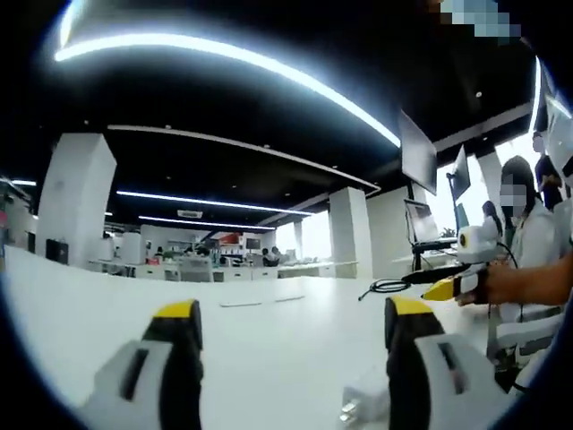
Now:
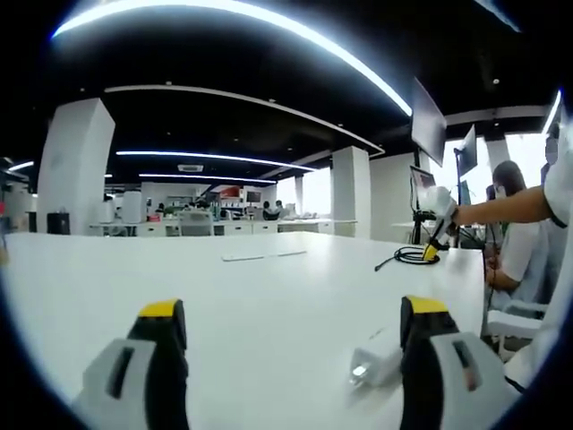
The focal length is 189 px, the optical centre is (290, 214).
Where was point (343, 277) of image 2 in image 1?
[341, 318]
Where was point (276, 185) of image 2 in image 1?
[275, 232]
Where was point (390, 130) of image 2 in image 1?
[383, 166]
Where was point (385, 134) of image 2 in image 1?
[379, 171]
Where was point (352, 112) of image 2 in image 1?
[345, 153]
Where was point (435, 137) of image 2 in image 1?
[425, 165]
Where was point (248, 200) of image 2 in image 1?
[247, 247]
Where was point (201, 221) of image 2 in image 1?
[200, 268]
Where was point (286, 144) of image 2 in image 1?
[283, 190]
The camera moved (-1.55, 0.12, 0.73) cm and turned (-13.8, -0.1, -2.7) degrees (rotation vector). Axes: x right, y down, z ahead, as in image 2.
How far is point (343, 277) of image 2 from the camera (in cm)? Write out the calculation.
In image 1: (341, 318)
Lens distortion: too large to triangulate
Depth ~ 39.1 cm
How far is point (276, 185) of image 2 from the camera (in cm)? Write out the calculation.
In image 1: (275, 232)
Lens distortion: small
Without the rotation = (275, 232) rotated by (13.8, 0.1, 2.7) degrees = (275, 186)
Parallax in x = 275 - 276 = -1 px, too small to triangulate
Depth ~ 655.9 cm
